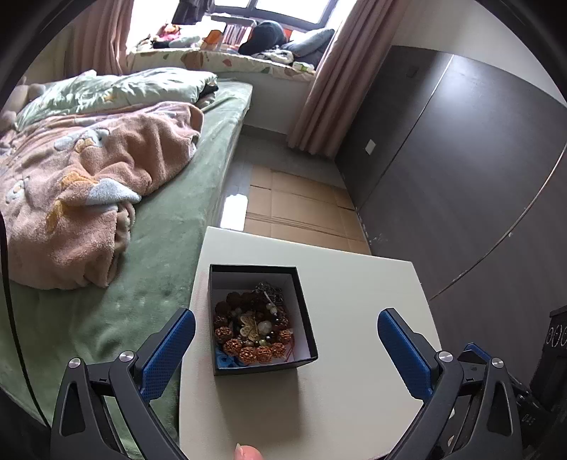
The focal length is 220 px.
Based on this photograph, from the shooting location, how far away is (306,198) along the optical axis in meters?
1.243

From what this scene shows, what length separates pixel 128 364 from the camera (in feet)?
0.186

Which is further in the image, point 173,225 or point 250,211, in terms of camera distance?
point 250,211

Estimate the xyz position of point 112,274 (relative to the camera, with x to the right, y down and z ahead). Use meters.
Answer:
(-0.228, 0.037, 0.220)

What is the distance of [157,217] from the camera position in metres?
0.305

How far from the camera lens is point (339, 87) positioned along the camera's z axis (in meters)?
1.150

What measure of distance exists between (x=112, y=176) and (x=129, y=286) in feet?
0.562

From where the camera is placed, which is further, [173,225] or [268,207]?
[268,207]

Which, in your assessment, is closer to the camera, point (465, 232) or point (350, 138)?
point (465, 232)

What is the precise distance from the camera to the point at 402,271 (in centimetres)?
41.0

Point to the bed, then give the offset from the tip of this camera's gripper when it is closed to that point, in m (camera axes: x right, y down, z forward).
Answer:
(170, 226), offset (-0.177, -0.064, 0.173)

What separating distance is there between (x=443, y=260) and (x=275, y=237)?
71.5 centimetres

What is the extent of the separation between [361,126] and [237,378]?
1634mm

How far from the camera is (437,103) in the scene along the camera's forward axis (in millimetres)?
673

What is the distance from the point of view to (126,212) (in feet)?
0.826

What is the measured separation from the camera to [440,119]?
67.2cm

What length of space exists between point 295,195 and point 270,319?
106.2cm

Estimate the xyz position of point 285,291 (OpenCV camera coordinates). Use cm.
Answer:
(0.1, 5.9, 27.8)
